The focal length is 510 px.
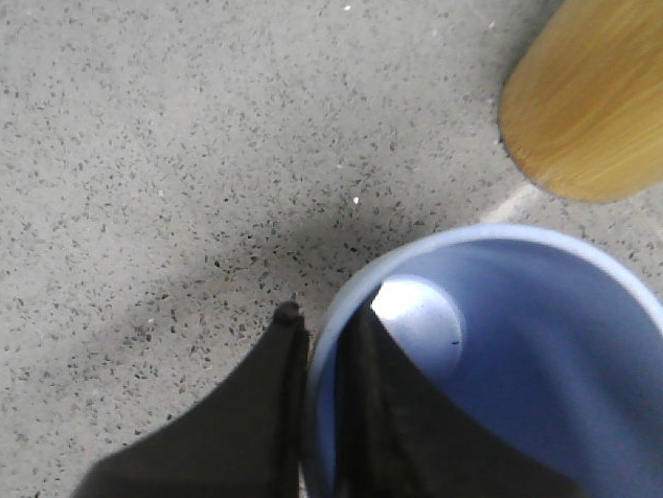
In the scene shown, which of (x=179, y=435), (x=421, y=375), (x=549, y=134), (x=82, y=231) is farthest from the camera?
(x=82, y=231)

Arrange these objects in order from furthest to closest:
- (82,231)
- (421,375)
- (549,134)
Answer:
(82,231), (549,134), (421,375)

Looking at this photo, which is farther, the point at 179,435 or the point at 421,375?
the point at 421,375

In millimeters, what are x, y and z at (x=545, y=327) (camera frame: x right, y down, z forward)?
(59, 22, 144)

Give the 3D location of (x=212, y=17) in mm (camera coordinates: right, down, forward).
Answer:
(-59, -114, 250)

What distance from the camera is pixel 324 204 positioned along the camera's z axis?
0.234 m

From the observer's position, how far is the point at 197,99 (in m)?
0.242

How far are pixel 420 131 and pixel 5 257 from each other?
195 millimetres

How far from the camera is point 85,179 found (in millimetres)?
234

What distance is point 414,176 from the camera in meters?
0.237

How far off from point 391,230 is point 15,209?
0.169 metres

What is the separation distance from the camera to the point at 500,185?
23.7 centimetres

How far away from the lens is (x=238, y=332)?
0.224 meters

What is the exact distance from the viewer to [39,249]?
0.749 feet

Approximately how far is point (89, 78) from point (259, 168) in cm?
9.3

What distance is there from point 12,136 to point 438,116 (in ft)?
0.654

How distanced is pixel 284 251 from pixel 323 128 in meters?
0.062

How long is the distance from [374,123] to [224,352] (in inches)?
4.90

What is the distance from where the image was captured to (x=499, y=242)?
0.125 m

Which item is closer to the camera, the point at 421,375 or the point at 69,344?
the point at 421,375

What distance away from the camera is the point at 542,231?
4.56 inches

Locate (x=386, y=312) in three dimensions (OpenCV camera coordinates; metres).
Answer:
(0.020, 0.023, 0.190)

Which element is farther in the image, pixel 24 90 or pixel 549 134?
pixel 24 90
